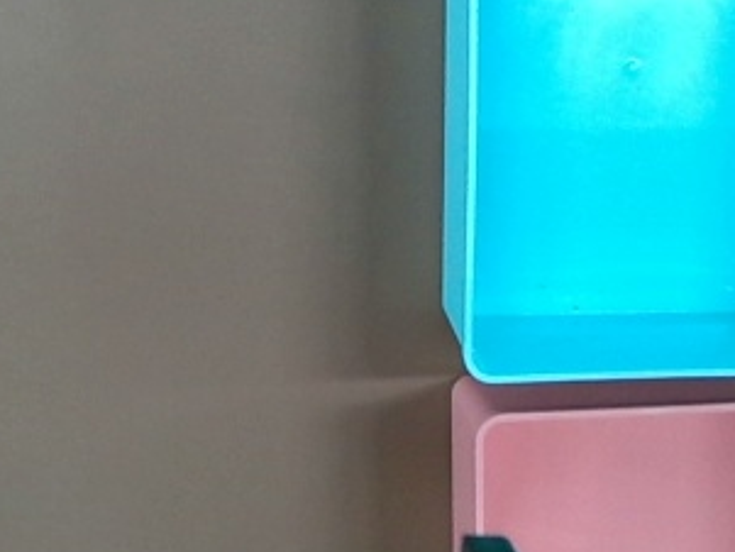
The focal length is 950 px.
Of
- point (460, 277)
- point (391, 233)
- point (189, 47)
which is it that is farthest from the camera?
point (391, 233)

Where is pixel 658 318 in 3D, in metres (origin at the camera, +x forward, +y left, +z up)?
(0.600, -0.174, -0.025)

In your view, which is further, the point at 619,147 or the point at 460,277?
the point at 619,147

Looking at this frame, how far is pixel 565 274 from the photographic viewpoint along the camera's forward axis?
1.956 feet

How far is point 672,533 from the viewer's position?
0.629 meters

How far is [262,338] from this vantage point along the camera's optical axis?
578 millimetres

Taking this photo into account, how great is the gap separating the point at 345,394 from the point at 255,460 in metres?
0.070

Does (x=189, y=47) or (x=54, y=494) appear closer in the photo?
(x=189, y=47)

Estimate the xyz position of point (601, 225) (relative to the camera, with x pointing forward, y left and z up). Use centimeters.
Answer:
(59.3, -14.0, 3.1)

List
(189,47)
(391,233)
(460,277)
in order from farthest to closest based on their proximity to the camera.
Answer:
1. (391,233)
2. (189,47)
3. (460,277)

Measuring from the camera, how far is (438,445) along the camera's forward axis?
60.3cm

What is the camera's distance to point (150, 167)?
551 mm

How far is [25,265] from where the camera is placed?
0.552 meters

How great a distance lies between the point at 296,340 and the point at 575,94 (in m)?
0.223

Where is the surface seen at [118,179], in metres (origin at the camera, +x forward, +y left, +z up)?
(0.550, 0.149, 0.058)

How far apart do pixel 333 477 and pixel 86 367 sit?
0.167m

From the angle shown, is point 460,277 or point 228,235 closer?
point 460,277

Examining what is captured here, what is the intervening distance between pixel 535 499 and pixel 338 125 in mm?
263

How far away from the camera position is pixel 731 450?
624 mm

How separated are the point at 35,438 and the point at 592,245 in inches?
14.22

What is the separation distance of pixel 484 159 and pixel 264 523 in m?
0.263

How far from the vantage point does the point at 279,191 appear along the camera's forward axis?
0.563m

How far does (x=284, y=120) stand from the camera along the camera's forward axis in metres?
0.556
